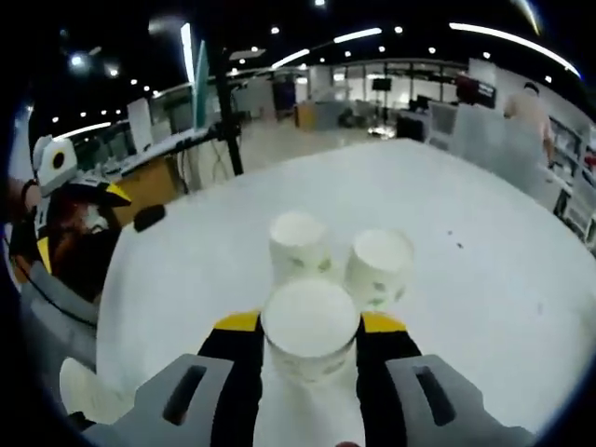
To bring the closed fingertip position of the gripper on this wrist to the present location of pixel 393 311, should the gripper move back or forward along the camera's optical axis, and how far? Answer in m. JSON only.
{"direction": "forward", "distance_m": 0.057}

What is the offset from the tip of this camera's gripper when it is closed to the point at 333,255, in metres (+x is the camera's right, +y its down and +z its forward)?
(0.023, -0.017, 0.131)

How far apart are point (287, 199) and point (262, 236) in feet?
0.370

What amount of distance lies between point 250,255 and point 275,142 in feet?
14.671

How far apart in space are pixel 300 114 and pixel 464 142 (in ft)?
16.361

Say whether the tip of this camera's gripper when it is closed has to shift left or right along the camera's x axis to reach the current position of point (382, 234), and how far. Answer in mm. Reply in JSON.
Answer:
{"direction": "right", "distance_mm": 53}

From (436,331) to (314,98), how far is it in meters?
5.769

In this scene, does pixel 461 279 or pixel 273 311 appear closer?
pixel 273 311

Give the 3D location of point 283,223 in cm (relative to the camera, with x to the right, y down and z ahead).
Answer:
(-2.3, -0.3, 18.6)

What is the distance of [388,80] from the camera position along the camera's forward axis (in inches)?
123.64

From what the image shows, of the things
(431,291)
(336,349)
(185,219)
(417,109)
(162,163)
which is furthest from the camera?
(417,109)

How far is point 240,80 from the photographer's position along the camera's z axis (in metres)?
4.519

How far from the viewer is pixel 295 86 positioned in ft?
15.601

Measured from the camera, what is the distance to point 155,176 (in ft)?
4.279

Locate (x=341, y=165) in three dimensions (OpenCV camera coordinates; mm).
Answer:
(92, -170, 525)

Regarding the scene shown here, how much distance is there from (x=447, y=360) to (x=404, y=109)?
4751 mm

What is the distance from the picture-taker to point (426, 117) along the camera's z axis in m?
2.889

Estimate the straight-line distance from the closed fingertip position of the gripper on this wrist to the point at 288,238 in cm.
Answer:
6.7

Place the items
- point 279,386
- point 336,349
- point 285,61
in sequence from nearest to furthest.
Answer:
point 336,349 → point 279,386 → point 285,61

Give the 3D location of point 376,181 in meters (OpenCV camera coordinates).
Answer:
(0.159, -0.106, 0.433)

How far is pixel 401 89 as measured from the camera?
4.031 meters

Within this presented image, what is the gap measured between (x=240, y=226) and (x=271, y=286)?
5.58 inches

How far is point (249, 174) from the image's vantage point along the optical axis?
1.705 feet

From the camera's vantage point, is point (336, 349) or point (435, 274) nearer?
point (336, 349)

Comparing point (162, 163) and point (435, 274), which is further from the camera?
point (162, 163)

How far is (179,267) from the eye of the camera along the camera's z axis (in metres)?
0.253

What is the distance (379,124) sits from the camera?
4.653 m
